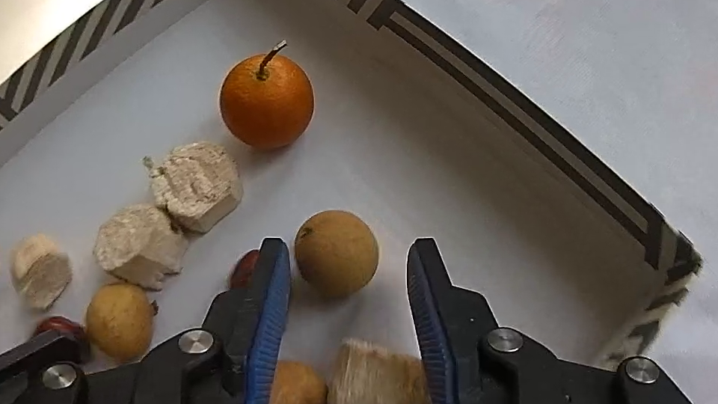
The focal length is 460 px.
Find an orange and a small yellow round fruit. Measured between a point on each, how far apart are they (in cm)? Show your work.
Orange: at (268, 100), depth ≈ 14.4 cm
Small yellow round fruit: at (334, 242), depth ≈ 11.9 cm
Difference in the image plane ≈ 4.4 cm
Depth difference = 14.4 − 11.9 = 2.5 cm
Straight-line distance = √(difference in the image plane² + depth difference²) = √(4.4² + 2.5²) = 5.1 cm
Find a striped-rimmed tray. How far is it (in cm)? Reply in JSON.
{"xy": [421, 141], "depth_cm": 15.3}
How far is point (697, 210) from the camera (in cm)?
12.5
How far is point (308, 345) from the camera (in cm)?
12.9
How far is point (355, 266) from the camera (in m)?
0.119
